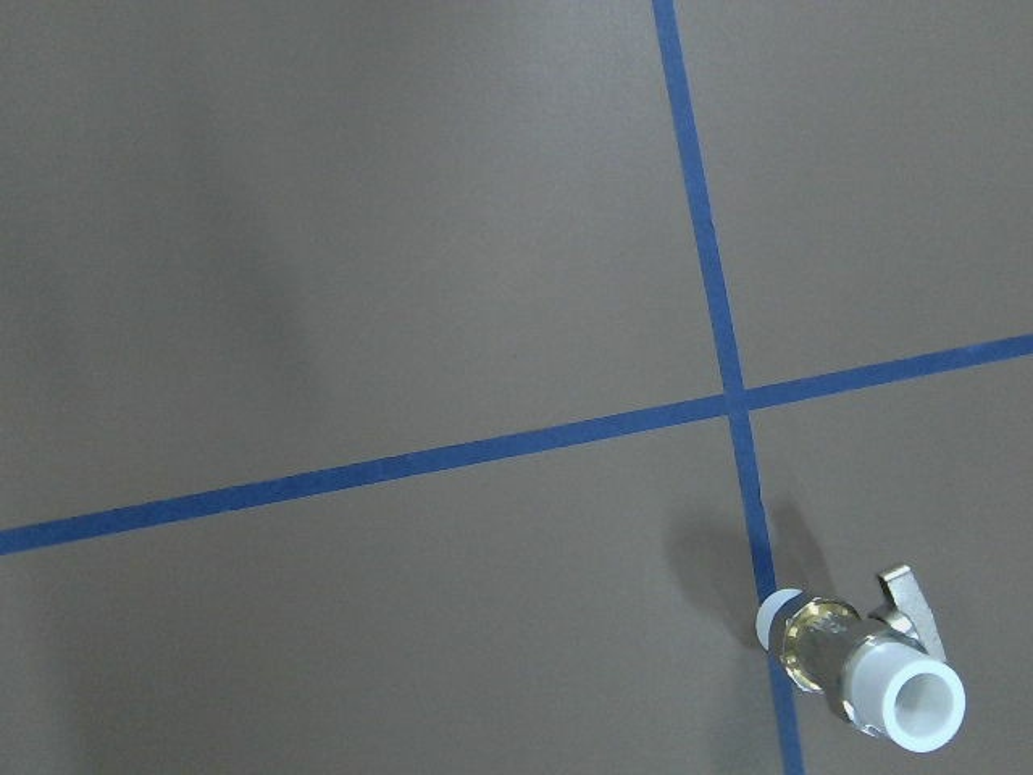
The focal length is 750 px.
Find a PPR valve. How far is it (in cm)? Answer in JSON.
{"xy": [883, 677], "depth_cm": 26.7}
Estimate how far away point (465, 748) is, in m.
0.34
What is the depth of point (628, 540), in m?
0.35
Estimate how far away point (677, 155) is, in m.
0.35
